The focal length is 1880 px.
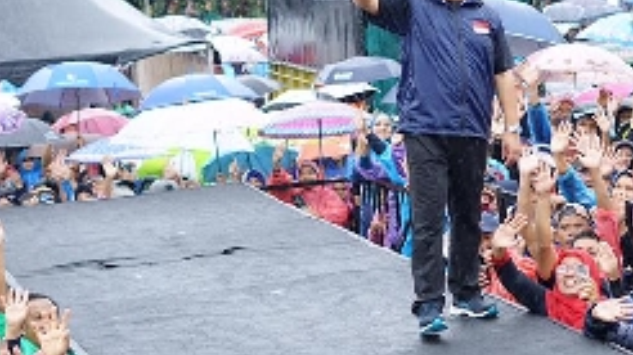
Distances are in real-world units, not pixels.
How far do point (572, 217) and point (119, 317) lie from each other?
2031 mm

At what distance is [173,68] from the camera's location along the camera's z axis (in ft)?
85.7

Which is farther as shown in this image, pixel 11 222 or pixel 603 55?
pixel 603 55

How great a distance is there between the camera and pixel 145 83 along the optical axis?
26616mm

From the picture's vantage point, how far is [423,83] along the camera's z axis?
677 cm

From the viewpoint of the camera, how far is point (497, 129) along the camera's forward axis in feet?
40.8

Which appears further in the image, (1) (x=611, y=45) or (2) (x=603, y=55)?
(1) (x=611, y=45)

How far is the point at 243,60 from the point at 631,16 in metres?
8.38

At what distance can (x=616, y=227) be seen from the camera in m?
8.22

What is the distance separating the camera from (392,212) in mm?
10813

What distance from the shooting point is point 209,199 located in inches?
439

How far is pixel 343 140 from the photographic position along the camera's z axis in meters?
13.8

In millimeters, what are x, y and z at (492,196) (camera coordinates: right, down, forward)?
(953, 105, 10157)

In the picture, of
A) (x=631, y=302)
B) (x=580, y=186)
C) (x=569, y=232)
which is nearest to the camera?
(x=631, y=302)

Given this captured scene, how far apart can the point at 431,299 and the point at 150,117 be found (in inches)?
258

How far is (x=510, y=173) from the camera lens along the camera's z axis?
37.4ft

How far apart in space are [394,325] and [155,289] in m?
1.69

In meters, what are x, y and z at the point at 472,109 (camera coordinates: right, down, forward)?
(0.56, -0.25, 6.79)

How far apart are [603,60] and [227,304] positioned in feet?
24.2

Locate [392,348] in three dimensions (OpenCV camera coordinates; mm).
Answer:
(269, 604, 6671)

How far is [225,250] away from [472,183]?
2.48 meters

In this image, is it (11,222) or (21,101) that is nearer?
(11,222)

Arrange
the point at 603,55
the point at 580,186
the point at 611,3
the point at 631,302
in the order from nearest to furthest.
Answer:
the point at 631,302, the point at 580,186, the point at 603,55, the point at 611,3
